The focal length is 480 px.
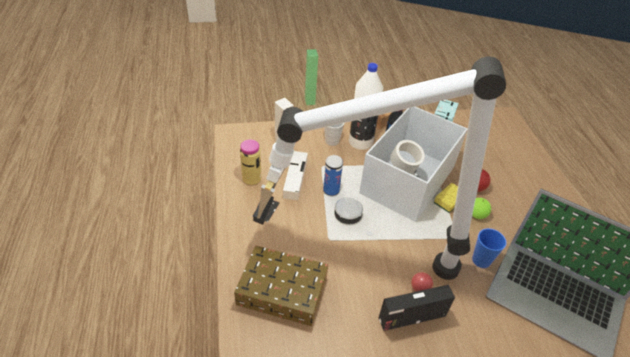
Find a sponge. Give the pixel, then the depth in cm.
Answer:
(447, 198), 149.1 cm

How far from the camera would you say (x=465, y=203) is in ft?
3.674

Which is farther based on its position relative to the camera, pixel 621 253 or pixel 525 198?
pixel 525 198

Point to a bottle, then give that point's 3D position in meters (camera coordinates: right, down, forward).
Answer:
[367,126], at (0.175, -0.175, 1.604)

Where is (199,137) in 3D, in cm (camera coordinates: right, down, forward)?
(-68.0, -23.8, 282.5)

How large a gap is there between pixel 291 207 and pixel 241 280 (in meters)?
0.328

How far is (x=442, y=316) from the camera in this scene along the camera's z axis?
1235 millimetres

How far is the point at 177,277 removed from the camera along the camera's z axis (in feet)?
7.091

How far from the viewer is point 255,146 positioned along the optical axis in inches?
56.92

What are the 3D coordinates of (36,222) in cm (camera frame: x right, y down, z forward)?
(-135.9, 21.2, 233.6)

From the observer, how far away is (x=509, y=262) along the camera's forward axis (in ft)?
4.451

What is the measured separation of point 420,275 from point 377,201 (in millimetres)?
312

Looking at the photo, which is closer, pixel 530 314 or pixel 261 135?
pixel 530 314

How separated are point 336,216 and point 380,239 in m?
0.143

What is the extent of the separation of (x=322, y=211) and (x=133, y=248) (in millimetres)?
1202

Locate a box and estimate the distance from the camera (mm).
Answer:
(295, 175), 1518 mm

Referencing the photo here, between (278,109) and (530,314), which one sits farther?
(278,109)

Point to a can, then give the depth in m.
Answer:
[333,175], 1.442 m

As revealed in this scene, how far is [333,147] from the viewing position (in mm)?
1679

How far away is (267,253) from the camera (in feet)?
4.189

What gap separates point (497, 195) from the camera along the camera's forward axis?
155.5cm
